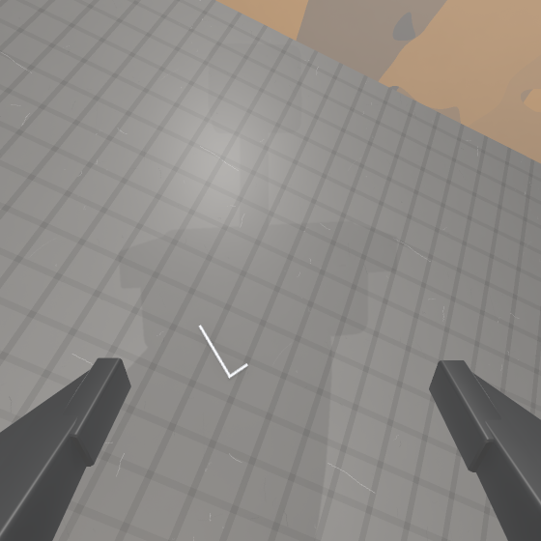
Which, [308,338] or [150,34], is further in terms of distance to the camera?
[150,34]

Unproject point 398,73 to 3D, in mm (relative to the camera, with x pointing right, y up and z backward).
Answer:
(210, 322, -525)

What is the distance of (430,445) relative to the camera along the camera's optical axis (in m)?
0.319

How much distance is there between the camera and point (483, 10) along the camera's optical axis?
41.5 cm

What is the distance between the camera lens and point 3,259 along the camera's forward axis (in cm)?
29.5

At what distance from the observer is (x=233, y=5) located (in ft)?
1.738

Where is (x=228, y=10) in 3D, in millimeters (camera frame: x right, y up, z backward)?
(-58, 357, -440)

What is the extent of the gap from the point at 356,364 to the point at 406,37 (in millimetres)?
479

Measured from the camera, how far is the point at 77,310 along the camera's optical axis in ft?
0.967

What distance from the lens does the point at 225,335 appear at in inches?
12.32

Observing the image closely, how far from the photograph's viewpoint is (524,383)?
35.9 centimetres

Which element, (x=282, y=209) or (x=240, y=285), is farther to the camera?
(x=282, y=209)

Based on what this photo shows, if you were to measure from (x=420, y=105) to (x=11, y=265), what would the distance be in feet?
1.746

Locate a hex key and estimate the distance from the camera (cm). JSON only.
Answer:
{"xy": [218, 357], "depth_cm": 30.3}

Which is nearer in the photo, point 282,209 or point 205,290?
point 205,290

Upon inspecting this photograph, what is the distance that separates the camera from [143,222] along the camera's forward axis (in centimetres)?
33.0

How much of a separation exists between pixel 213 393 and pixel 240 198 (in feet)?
0.674

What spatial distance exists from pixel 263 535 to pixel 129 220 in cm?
31.3
